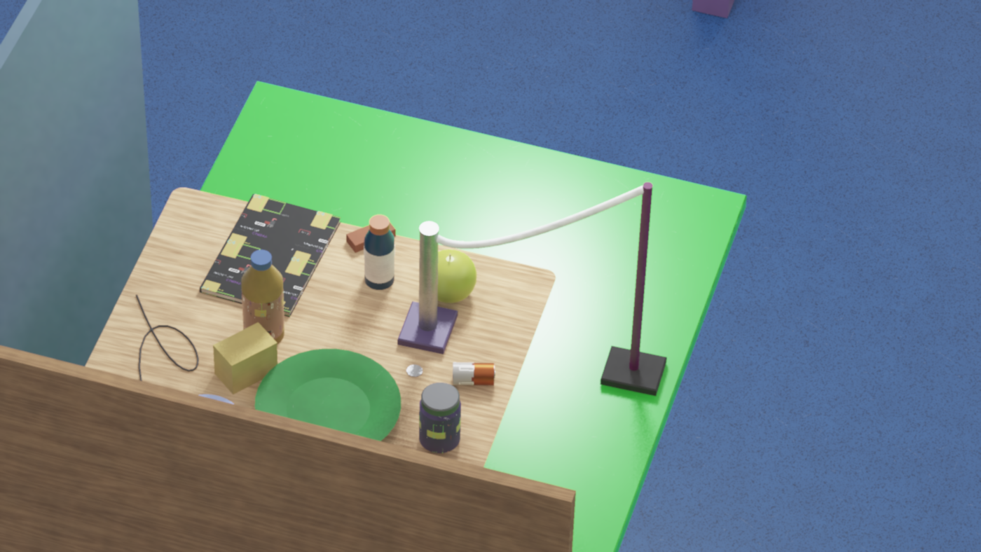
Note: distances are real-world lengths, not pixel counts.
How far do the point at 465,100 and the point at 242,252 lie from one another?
1.648 metres

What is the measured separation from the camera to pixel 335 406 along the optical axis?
518.9 cm

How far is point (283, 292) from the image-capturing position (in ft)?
17.500

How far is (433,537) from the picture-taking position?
460.4cm

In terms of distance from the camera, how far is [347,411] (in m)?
5.183

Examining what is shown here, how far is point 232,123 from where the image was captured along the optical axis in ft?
22.687

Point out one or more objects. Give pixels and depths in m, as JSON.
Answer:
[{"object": "bottle", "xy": [379, 253], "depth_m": 5.299}, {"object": "jar", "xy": [439, 417], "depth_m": 5.077}]

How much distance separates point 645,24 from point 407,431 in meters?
2.148

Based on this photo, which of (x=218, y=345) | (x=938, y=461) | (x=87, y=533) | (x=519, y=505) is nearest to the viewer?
(x=519, y=505)

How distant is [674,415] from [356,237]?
1.188m

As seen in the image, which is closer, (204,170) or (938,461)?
(938,461)

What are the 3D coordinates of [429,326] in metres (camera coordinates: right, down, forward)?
(-0.090, 0.075, 5.274)

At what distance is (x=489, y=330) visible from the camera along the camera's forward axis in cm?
530.4

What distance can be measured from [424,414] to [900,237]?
1894 millimetres

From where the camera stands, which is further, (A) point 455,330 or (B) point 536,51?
(B) point 536,51

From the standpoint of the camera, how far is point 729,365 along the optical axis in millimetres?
6509

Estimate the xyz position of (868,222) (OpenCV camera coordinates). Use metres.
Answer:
(0.719, -0.102, 6.768)

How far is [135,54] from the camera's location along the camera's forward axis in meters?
5.690
